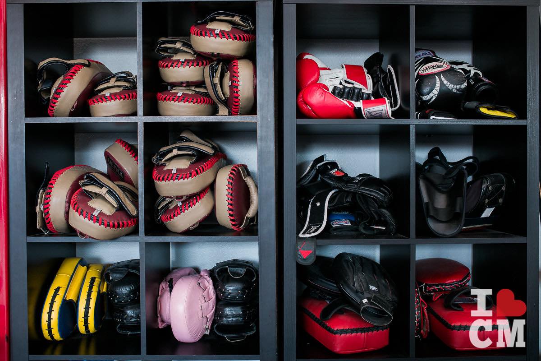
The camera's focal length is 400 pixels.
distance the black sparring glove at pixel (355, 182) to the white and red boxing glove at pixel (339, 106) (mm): 230
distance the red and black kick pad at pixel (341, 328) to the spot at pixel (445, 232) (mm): 401
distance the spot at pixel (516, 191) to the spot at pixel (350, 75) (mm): 603
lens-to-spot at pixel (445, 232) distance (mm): 1150
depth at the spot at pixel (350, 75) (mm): 1267
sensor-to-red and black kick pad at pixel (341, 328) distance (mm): 1142
